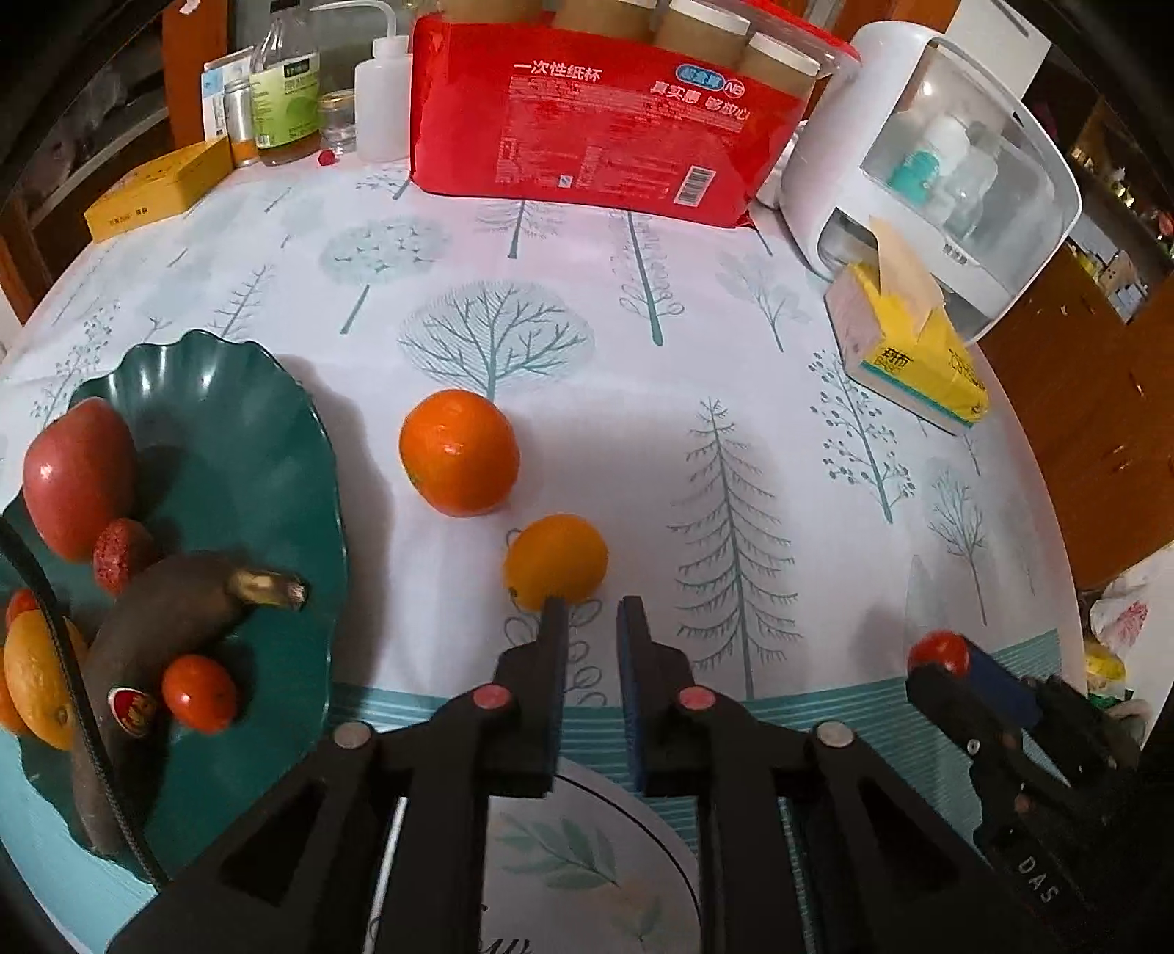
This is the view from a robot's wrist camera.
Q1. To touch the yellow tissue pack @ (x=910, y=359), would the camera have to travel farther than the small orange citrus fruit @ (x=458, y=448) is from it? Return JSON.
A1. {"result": "yes"}

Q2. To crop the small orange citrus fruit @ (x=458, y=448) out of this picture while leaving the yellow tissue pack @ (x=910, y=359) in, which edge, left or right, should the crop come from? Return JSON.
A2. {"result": "left"}

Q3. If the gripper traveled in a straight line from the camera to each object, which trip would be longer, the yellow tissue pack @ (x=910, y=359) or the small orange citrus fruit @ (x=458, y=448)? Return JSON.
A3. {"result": "the yellow tissue pack"}

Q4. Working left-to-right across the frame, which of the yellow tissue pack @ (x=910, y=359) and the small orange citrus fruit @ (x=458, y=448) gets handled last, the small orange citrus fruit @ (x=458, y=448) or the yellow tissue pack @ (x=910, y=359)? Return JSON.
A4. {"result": "the yellow tissue pack"}

